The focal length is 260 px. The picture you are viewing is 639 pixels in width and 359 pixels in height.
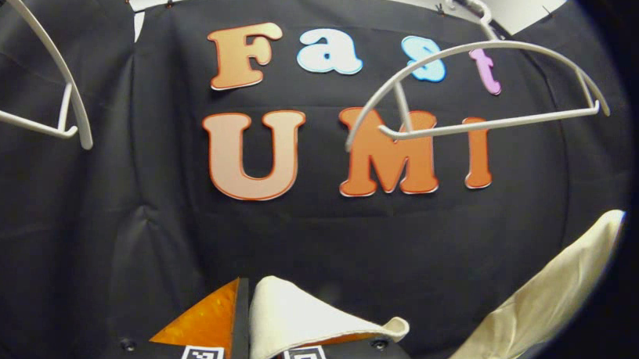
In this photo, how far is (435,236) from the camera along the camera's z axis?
2.674 ft

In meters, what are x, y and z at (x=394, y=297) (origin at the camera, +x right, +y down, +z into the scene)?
(0.296, 0.473, 0.786)

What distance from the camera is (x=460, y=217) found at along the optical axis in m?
0.83

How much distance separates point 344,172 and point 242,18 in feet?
2.55

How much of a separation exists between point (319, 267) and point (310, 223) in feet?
0.55

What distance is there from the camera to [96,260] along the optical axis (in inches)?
16.69

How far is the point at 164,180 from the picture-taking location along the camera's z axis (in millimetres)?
690

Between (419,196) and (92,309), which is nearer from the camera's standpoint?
(92,309)

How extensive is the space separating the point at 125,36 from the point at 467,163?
56.39 inches

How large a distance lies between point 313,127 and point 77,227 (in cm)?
74.7

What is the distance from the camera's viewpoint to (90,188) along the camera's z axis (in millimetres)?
449

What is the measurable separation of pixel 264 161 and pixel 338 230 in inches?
13.18

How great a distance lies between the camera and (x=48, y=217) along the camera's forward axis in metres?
0.28

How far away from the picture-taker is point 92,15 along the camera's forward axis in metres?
0.35

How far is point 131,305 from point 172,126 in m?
0.68

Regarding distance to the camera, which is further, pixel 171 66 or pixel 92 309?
pixel 171 66

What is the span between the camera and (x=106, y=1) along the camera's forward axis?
39.5 cm

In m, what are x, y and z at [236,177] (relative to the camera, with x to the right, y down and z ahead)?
(-0.249, -0.004, 0.727)

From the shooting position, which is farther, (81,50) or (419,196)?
(419,196)

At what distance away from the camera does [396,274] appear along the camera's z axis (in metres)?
0.79

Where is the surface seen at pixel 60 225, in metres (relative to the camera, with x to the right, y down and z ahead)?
(-0.553, 0.136, 0.320)
